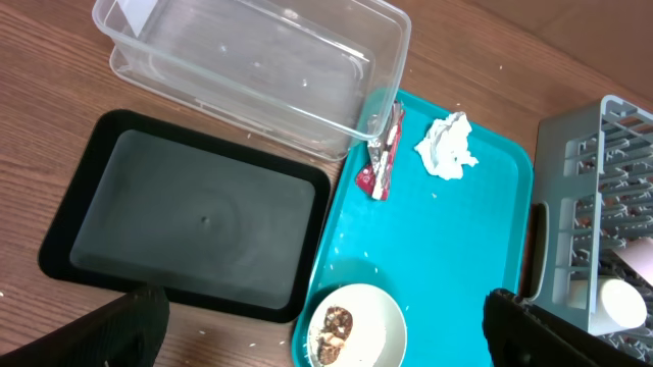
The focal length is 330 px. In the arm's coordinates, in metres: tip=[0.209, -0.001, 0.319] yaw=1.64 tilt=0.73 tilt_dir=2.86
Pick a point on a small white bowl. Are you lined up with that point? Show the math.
Small white bowl: pixel (370, 305)
Going straight down, the gripper lands at: (247, 267)
Error right in the image ≈ 0.150 m
Error up in the image ≈ -0.045 m
Image right, in the arm's axes = (cos(yaw), sin(yaw)) = (cos(1.64), sin(1.64)) = (-0.069, 0.998)
Image up, in the arm's axes = (-sin(yaw), cos(yaw)) = (-0.998, -0.069)
Move = error right * image right + error up * image up = 0.150 * (-0.069, 0.998) + (-0.045) * (-0.998, -0.069) = (0.035, 0.153) m
New position = tip + move = (0.209, -0.001) + (0.035, 0.153) = (0.244, 0.152) m
Length of the move = sqrt(0.035^2 + 0.153^2) = 0.157 m
Lined up (within 0.02 m)? 0.157 >= 0.02, so no
